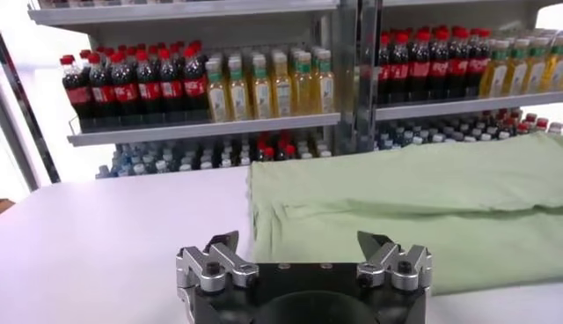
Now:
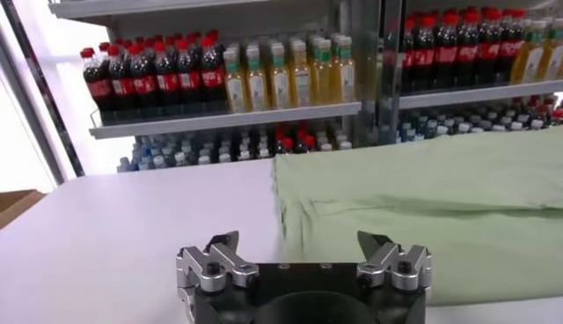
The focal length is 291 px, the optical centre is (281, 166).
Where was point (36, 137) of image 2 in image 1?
[10, 144]
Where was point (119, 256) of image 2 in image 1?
[92, 260]
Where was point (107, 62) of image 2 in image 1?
[88, 70]
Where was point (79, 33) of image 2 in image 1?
[59, 40]
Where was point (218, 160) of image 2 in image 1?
[199, 168]
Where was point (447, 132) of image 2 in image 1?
[422, 142]
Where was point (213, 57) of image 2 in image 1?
[195, 67]
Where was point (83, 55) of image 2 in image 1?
[62, 61]
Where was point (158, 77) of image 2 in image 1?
[140, 85]
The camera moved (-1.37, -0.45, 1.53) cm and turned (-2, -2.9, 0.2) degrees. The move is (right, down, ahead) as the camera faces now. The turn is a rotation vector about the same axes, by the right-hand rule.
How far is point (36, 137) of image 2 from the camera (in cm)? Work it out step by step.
Same point in image 1: (10, 144)
Lens distortion: small
Corrected for the turn = (10, 144) rotated by (2, 2.9, -0.2) degrees = (35, 136)
Parallax in x = 35 - 36 = -1 px, too small to triangulate
Depth by eye ≈ 159.7 cm
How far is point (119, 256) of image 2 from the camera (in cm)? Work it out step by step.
Same point in image 1: (92, 260)
Lens distortion: small
Corrected for the turn = (92, 260) rotated by (2, 2.9, -0.2) degrees = (114, 247)
Parallax in y = 247 - 256 = -9 px, too small to triangulate
Depth by eye ≈ 28.5 cm
